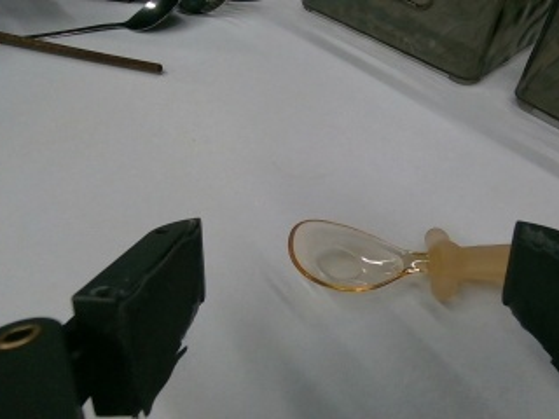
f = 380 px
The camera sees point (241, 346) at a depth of 12.7 cm.
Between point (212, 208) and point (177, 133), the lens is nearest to point (212, 208).
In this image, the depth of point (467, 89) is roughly 19.9 cm.
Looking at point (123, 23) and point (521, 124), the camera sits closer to point (521, 124).
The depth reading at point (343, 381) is 11.6 cm.
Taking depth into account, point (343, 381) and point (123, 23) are 28.7 cm apart.
